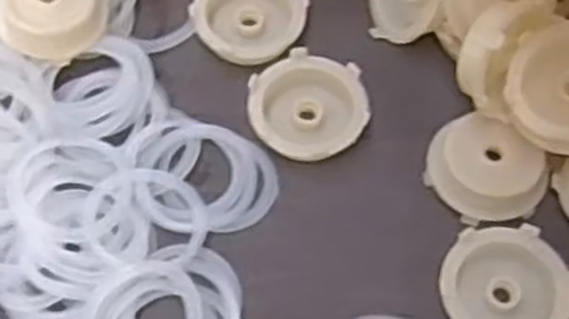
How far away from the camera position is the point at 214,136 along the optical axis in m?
0.423

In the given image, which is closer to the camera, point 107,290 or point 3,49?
point 107,290

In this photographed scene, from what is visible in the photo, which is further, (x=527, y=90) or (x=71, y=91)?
(x=71, y=91)

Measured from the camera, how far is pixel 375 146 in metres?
0.426

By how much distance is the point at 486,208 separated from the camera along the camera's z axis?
0.406 meters

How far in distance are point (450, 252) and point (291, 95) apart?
108 mm

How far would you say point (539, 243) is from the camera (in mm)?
388

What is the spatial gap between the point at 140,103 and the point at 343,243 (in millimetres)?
117

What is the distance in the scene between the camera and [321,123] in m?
0.428

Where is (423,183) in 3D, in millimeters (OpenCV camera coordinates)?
(64, 11, 417)

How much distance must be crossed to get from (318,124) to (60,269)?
0.446ft

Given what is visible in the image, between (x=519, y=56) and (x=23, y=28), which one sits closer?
(x=519, y=56)

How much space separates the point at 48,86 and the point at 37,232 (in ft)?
0.271

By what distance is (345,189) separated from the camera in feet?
1.370

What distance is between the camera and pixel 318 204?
414mm

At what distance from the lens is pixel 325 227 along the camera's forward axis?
16.11 inches

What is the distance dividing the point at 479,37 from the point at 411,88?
5.9 centimetres

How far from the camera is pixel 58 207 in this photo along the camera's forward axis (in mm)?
399

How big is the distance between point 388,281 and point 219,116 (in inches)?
4.37

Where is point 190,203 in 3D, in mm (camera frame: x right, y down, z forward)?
(-42, 20, 407)

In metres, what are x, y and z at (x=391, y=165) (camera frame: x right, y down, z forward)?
(0.050, 0.003, 0.421)
